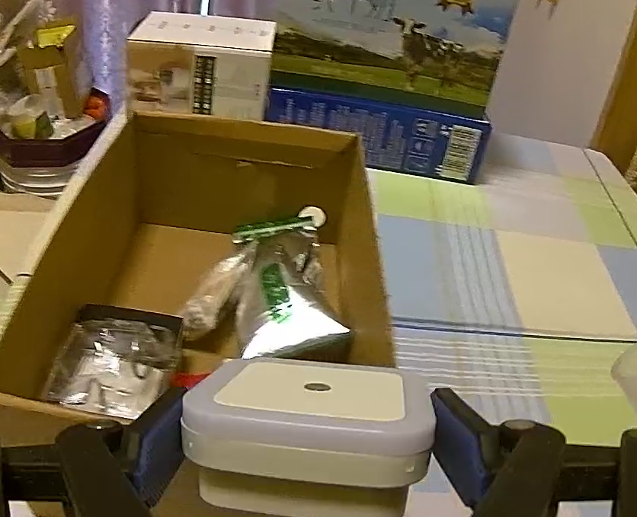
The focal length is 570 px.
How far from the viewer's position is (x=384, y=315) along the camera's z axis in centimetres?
33.7

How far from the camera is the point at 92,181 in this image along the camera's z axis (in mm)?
410

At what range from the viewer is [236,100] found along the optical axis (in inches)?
27.30

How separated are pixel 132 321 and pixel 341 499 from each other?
30.8 centimetres

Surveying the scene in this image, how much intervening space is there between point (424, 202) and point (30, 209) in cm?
75.5

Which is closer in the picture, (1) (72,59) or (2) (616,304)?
(2) (616,304)

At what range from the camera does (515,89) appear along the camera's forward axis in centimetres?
131.5

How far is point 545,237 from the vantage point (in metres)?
0.671

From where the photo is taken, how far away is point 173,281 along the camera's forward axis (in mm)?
515

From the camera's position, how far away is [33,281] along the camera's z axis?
0.309 metres

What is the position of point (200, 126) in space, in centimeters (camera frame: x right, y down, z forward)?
(-10.9, -12.1, 50.6)

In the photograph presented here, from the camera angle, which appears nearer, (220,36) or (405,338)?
(405,338)

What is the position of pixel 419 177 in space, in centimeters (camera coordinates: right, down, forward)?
(13.3, -10.7, 73.8)

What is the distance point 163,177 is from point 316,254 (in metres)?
0.168

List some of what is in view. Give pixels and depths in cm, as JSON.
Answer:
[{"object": "white plug-in light", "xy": [305, 424], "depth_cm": 11.8}]

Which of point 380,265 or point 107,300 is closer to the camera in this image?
point 380,265

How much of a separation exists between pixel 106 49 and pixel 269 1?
55.1cm

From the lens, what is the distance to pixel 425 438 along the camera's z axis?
11.8 cm
